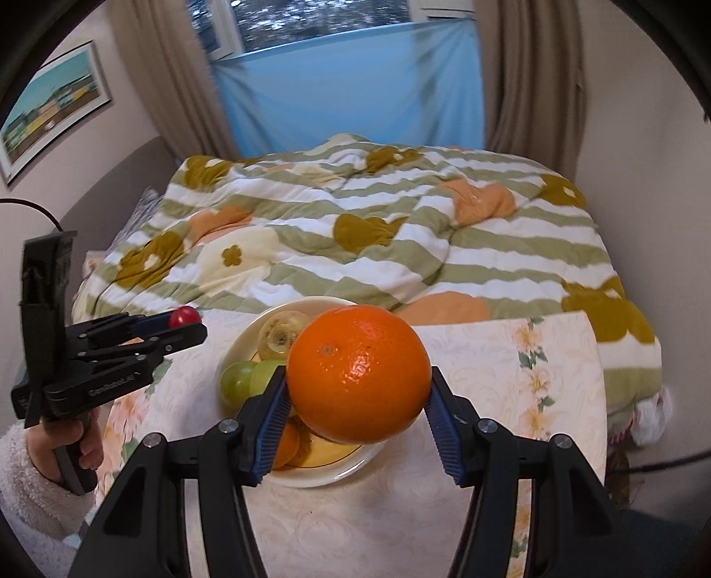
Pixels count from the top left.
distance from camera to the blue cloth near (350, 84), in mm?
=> 989 mm
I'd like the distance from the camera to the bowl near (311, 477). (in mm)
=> 194 mm
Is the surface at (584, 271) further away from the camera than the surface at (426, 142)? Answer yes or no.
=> no
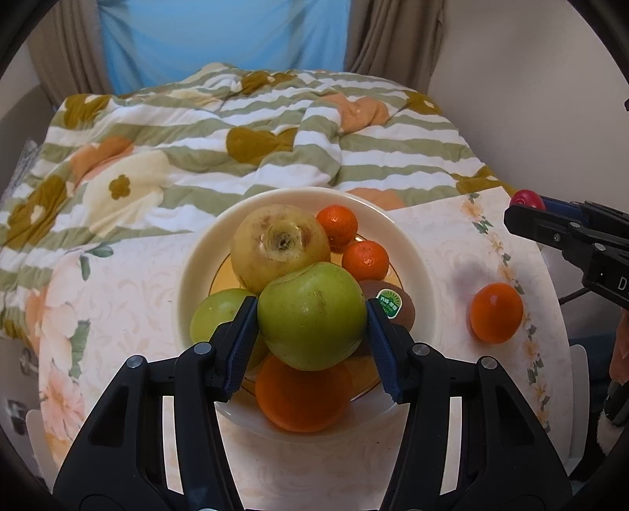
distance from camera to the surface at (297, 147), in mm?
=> 485 mm
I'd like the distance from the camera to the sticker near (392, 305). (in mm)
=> 147 mm
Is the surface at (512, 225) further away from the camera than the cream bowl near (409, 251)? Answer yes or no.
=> no
